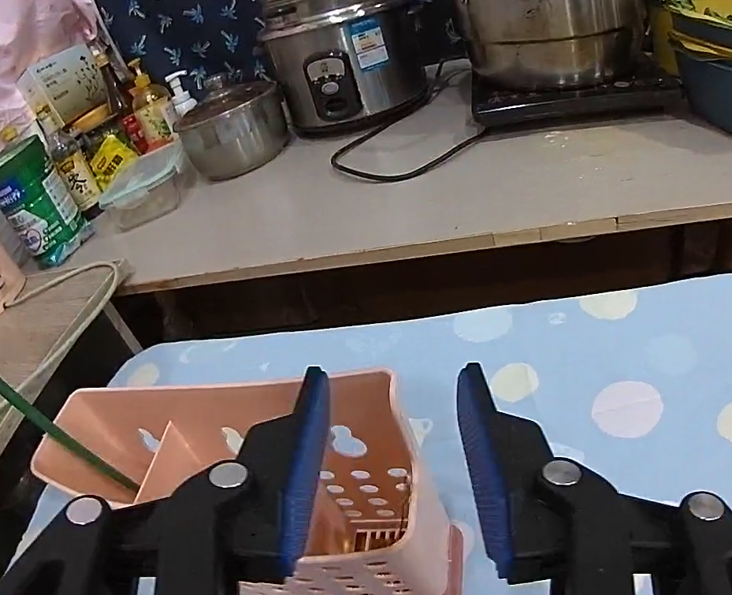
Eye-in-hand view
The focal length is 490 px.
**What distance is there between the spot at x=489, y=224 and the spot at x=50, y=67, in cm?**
approx. 100.4 centimeters

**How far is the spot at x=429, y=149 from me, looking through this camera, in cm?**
approx. 61.0 centimeters

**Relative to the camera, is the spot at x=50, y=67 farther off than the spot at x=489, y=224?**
yes

